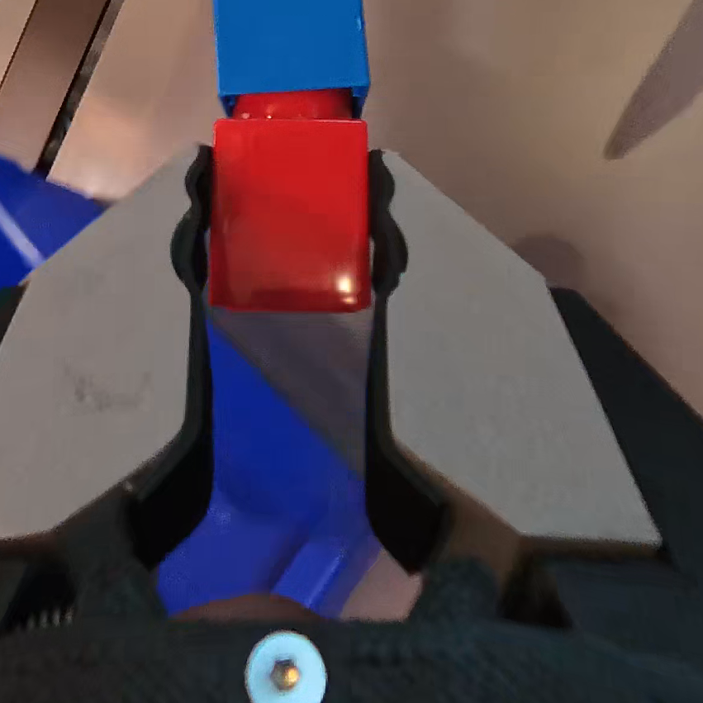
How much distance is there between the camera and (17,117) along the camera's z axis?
44.9 cm

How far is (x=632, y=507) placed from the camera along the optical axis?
7.3 cm

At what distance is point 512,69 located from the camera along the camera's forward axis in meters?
0.254

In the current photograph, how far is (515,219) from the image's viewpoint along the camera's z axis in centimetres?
25.4

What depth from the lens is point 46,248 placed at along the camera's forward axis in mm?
258

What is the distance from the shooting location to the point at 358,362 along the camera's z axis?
0.949 feet

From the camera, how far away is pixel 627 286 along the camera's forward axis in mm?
234

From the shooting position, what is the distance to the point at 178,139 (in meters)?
0.355

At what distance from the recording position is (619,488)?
2.94 inches
